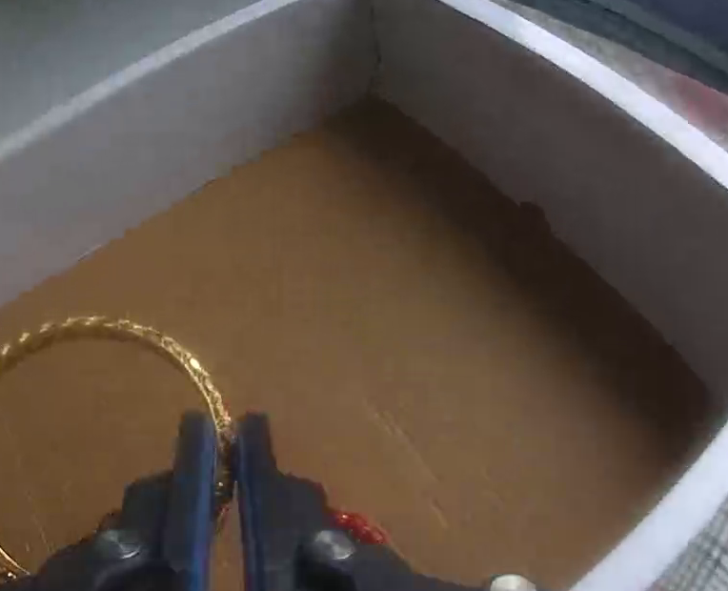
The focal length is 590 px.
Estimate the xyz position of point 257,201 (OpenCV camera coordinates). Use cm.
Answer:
(-6.0, -5.4, 33.0)

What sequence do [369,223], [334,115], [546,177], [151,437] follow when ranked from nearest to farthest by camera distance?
[151,437] < [546,177] < [369,223] < [334,115]

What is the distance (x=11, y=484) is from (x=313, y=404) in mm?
156

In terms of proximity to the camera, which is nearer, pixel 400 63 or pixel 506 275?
pixel 506 275

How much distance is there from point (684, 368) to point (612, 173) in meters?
0.098

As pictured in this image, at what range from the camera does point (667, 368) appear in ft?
0.831

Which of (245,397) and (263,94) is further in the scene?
(263,94)

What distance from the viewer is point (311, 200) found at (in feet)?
1.073

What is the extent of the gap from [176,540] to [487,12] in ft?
0.869

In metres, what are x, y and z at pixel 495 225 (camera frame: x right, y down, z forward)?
(0.071, -0.036, 0.307)

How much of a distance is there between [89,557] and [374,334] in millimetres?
216

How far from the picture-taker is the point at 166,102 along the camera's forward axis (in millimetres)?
283

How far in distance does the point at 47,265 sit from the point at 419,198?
218 millimetres

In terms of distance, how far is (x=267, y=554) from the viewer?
7.7cm

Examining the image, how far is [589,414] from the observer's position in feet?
0.809

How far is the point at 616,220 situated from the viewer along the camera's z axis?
0.255 m

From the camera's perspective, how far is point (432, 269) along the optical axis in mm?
296

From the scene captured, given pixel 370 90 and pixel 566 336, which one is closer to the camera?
pixel 566 336

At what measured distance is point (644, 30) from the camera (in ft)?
1.253

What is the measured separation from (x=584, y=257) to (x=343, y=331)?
13.0 centimetres

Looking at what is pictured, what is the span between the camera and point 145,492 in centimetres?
8.8

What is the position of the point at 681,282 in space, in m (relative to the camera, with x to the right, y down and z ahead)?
(0.145, -0.004, 0.236)

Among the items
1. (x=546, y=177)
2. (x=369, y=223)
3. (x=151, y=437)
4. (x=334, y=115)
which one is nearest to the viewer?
(x=151, y=437)
